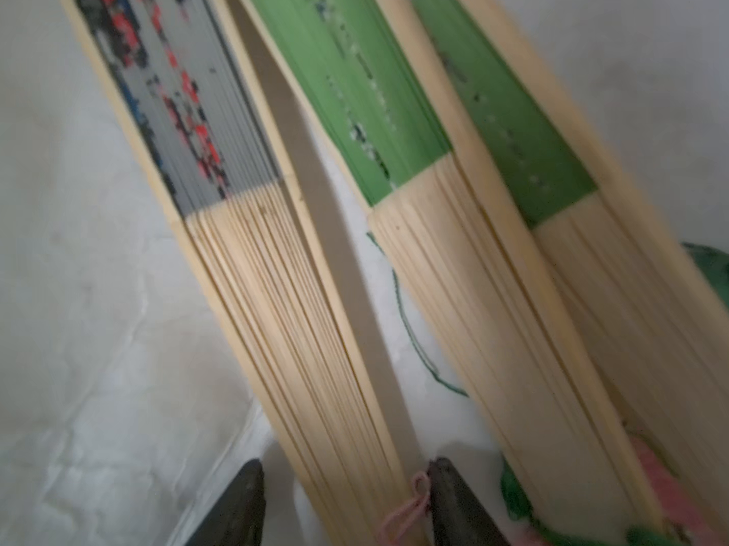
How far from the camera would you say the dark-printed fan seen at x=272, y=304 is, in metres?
0.079 metres.
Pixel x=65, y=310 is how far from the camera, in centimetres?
7.7 centimetres.
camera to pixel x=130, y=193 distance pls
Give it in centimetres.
8.0 centimetres.
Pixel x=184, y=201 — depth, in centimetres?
7.3 centimetres.
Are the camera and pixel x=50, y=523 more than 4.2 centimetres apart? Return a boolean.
True
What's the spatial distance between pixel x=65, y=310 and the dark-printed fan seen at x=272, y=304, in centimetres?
4.9 centimetres.
